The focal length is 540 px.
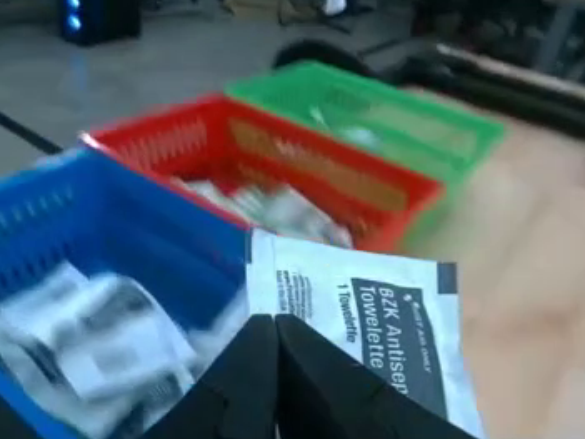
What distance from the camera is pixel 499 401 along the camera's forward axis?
24.1 centimetres

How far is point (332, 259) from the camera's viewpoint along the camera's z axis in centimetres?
14.1

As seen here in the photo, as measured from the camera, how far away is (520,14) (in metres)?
3.914

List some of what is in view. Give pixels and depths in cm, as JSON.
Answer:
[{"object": "packet", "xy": [374, 319], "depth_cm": 13.3}, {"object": "blue bin", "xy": [50, 236], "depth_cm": 24.2}]

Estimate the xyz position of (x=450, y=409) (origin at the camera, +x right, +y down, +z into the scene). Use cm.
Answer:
(3.5, 4.3, 12.4)

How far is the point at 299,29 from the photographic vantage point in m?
4.073

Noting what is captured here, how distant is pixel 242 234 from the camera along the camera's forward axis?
0.711ft

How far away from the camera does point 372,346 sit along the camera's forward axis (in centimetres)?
12.8

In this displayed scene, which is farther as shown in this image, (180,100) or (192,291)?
(180,100)

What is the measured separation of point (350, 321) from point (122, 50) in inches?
134.09

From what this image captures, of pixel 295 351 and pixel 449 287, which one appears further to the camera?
pixel 449 287

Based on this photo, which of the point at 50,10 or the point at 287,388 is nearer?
the point at 287,388

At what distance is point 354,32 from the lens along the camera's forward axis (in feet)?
13.526

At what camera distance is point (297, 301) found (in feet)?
0.430

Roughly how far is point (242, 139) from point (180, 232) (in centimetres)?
11.8

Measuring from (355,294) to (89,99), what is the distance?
2.669 metres

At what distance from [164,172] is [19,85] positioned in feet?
8.671

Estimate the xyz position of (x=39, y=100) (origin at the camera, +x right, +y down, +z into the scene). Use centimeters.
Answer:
(-118.7, -55.6, 243.1)
